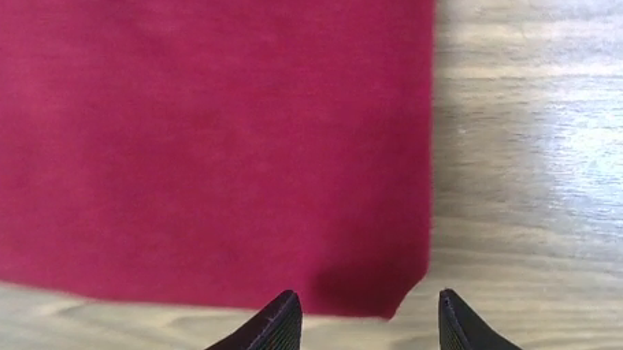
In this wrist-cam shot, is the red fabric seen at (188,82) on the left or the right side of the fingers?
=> left
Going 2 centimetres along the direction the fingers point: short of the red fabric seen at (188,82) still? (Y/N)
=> Y
